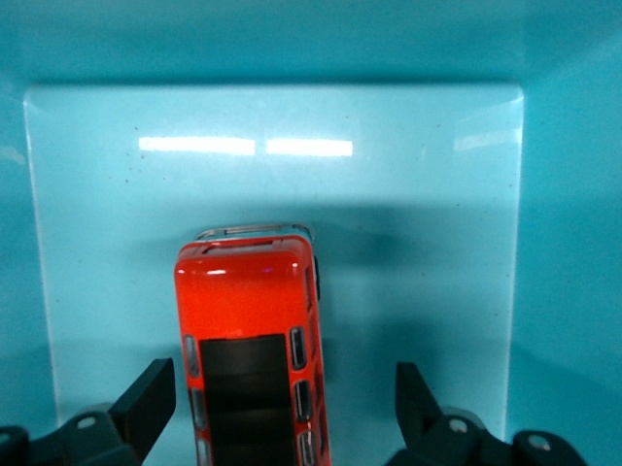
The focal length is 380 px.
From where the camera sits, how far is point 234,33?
0.12 m

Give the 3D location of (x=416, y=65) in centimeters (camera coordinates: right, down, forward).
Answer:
(3.9, -6.4, 14.2)

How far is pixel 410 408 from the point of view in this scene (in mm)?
125

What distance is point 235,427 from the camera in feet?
0.41

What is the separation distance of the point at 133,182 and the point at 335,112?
9.3 cm

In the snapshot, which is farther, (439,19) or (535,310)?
(535,310)

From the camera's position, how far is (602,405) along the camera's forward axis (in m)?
0.13

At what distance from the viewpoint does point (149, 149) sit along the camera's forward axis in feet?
0.53

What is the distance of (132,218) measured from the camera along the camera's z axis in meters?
0.16

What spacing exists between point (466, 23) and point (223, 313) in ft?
0.38

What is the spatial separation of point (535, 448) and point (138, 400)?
115 millimetres

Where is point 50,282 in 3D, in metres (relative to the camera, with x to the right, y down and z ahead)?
(-0.118, 0.022, 0.167)

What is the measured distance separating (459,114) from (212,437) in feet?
0.52

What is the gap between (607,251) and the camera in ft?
0.41

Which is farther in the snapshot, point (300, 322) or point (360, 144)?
point (360, 144)

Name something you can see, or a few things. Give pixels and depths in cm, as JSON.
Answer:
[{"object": "bus", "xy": [251, 340], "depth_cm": 12.0}]

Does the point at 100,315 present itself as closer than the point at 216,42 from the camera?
No

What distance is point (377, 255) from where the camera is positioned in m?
0.17
